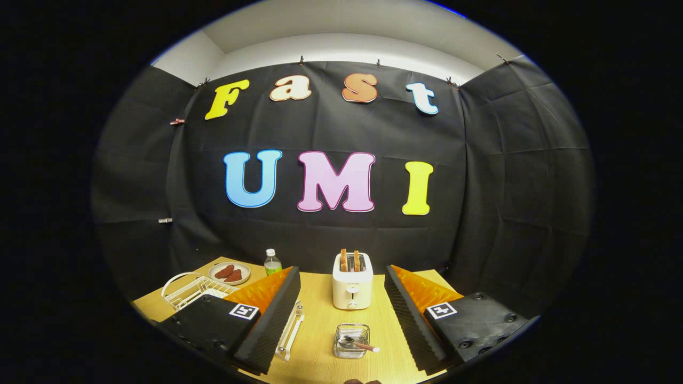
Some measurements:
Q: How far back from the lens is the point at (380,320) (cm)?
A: Roughly 40 cm.
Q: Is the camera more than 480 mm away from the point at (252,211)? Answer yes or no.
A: yes
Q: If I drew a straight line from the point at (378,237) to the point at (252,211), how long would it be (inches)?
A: roughly 24 in
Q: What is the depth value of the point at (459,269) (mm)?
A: Close to 789 mm.
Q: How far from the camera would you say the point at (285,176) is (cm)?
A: It's about 73 cm away.
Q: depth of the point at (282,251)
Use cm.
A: Somewhere near 76 cm.
